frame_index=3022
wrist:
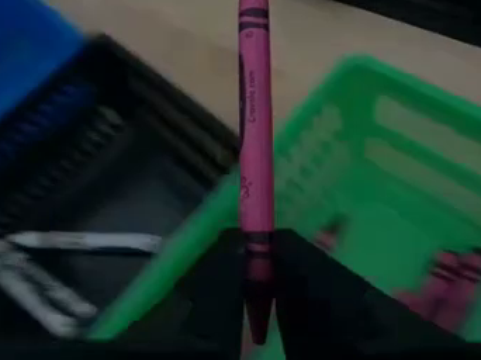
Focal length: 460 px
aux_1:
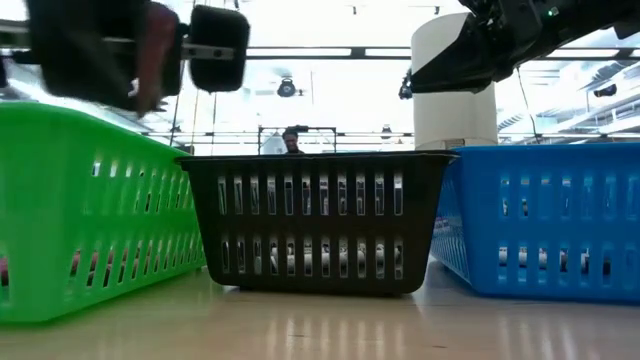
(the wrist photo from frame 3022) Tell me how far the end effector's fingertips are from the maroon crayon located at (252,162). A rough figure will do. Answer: about 2 cm
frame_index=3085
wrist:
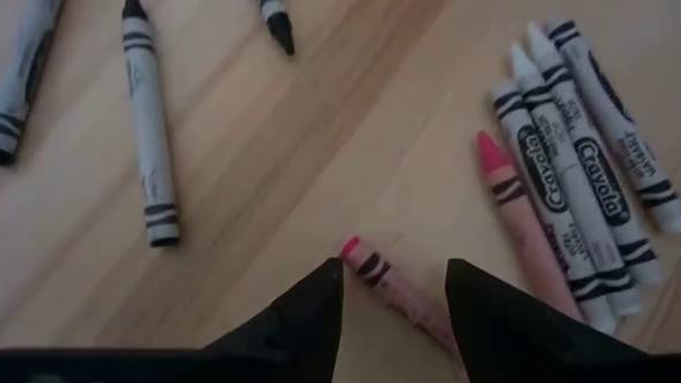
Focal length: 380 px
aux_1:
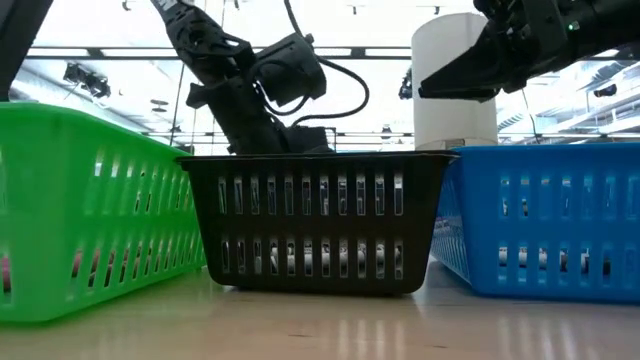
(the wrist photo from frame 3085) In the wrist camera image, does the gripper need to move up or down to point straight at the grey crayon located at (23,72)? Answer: up
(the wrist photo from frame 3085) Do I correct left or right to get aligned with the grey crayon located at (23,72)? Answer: left
